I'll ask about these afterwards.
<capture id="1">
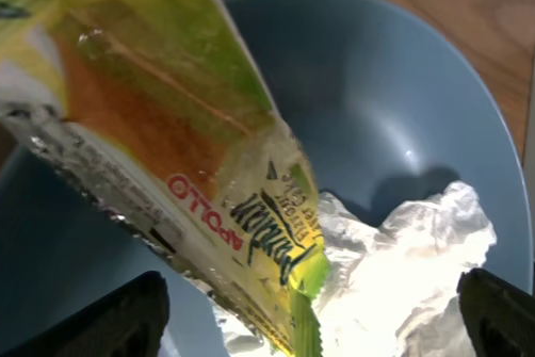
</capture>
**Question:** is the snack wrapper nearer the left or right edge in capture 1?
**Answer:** left

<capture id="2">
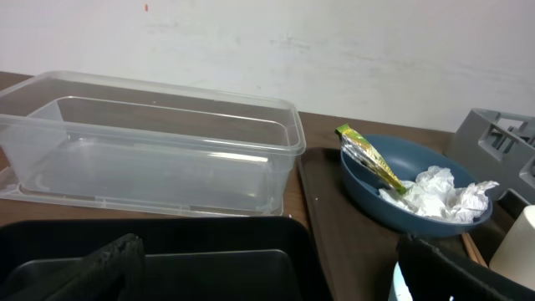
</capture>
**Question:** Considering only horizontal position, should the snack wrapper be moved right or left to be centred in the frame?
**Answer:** left

